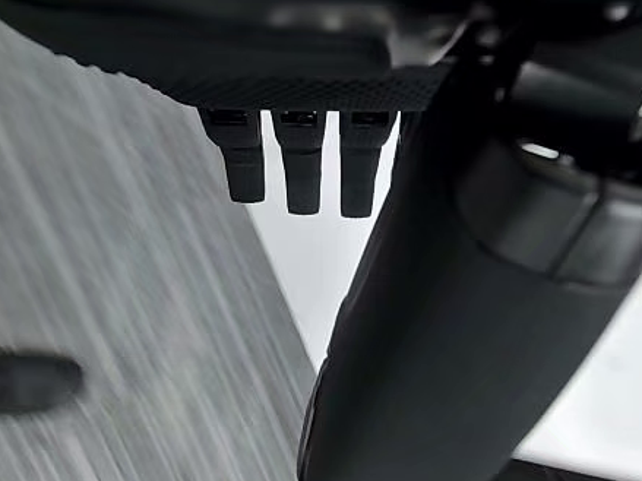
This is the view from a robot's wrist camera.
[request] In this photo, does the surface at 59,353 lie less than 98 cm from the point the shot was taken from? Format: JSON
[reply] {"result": true}
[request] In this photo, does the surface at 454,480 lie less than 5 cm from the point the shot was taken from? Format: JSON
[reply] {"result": false}
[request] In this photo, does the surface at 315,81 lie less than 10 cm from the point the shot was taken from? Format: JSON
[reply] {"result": true}
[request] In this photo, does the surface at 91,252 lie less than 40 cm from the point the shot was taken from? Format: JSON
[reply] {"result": false}
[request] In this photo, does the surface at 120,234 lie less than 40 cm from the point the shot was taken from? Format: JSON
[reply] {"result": false}
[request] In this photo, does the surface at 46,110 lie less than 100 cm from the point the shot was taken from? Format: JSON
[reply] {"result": true}
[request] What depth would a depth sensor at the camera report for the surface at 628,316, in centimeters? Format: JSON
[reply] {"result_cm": 33.6}
